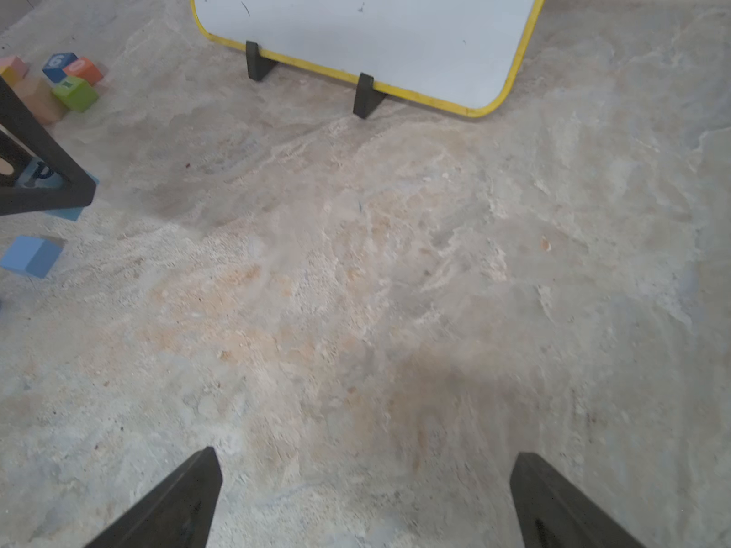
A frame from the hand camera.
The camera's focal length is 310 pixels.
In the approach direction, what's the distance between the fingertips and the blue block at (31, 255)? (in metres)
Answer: 0.181 m
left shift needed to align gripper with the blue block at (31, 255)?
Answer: yes
